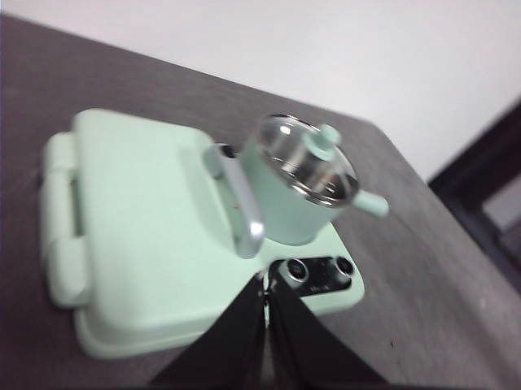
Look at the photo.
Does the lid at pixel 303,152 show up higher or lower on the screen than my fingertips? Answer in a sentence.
The lid at pixel 303,152 is higher in the photo.

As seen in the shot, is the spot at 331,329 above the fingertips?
No.

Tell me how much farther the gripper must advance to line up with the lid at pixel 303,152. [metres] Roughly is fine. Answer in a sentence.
The forward offset of the lid at pixel 303,152 from the gripper's fingertips along the approach axis is 0.34 metres.

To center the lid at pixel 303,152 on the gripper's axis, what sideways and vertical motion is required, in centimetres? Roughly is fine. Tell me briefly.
It's 4 centimetres right and 4 centimetres down.

